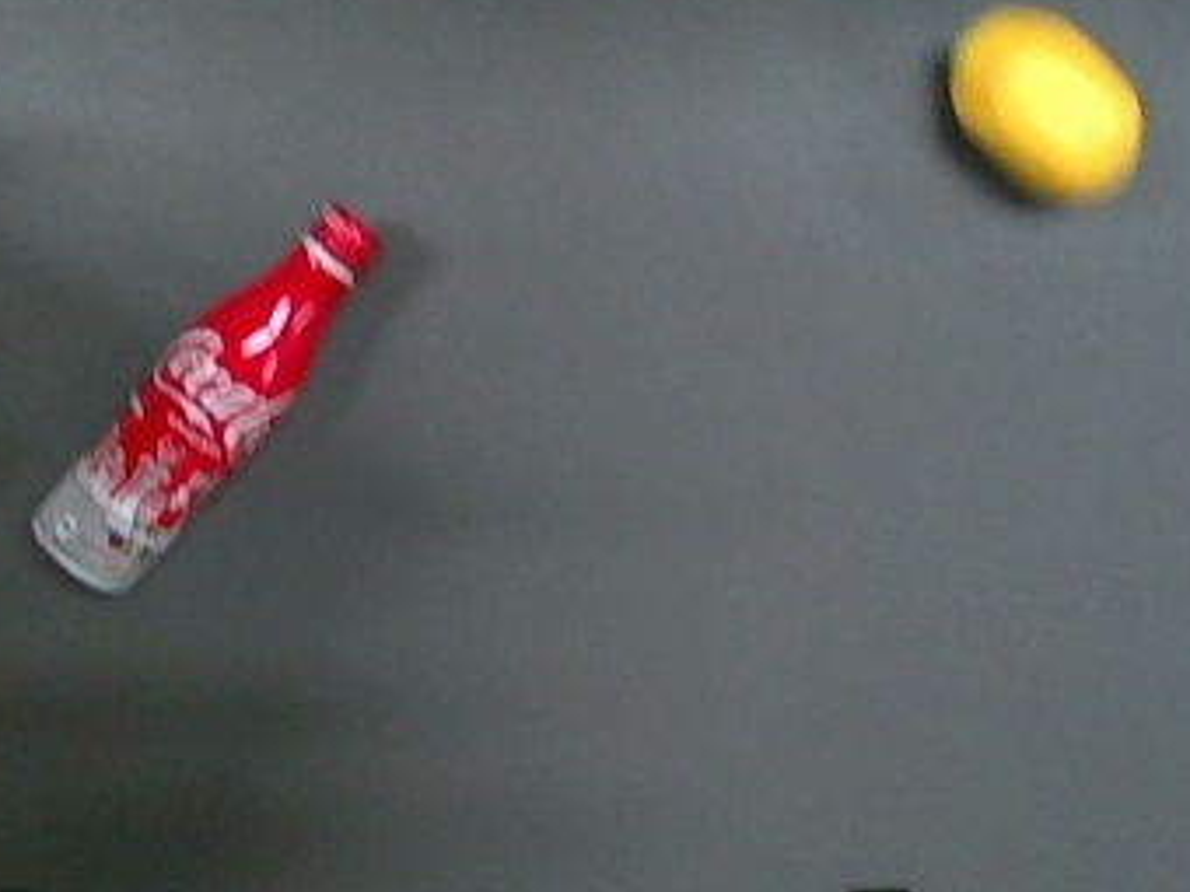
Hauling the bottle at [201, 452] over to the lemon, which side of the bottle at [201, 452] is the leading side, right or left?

right

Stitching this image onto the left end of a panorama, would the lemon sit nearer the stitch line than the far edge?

yes

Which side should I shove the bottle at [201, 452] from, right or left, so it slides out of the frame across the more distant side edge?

left

